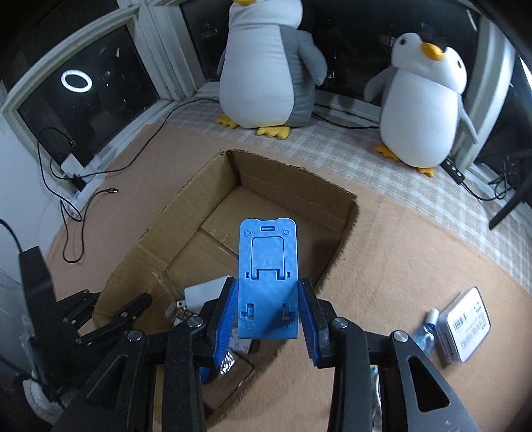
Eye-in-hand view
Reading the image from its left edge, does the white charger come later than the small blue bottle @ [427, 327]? No
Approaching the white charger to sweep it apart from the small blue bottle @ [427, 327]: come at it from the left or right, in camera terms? Right
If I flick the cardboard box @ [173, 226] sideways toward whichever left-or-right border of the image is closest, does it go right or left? Left
